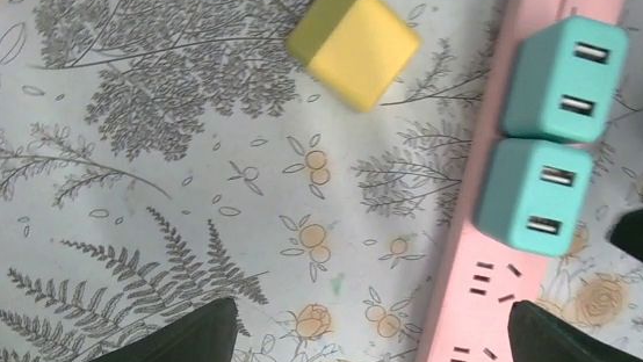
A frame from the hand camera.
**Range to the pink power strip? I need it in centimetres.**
23.5 cm

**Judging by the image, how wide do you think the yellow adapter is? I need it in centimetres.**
4.4 cm

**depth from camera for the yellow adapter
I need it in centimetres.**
20.4 cm

